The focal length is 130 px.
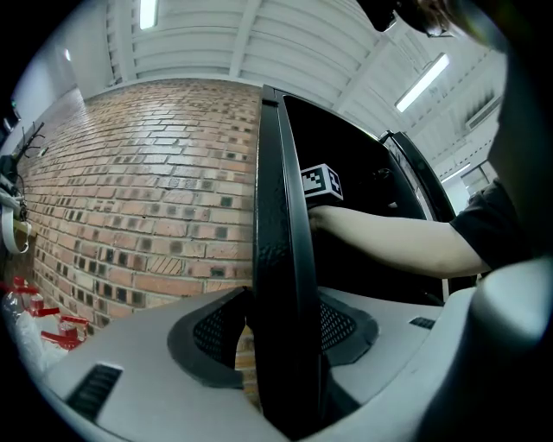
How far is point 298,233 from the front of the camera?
3.51 inches

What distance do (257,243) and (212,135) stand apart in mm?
723

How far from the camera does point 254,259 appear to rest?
79mm

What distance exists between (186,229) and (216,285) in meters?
0.204

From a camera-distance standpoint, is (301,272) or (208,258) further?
(208,258)

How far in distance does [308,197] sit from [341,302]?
0.201 meters

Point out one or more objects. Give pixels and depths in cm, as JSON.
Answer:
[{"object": "black fridge door", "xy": [281, 208], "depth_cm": 9.3}]

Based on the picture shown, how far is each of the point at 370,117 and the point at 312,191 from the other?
2714mm

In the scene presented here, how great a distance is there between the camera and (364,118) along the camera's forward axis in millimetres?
1665

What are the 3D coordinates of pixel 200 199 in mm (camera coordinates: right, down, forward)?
(-272, -70, 428)

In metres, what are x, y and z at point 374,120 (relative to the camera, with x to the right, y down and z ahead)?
(1.750, -1.778, 1.667)

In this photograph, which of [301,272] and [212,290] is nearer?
[301,272]

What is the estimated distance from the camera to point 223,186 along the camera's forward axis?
47.5 centimetres

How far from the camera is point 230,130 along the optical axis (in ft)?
1.984

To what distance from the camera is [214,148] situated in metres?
0.530

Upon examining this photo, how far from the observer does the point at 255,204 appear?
0.296 ft

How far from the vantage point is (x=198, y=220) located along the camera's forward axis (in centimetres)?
40.0

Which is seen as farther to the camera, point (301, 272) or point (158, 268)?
point (158, 268)
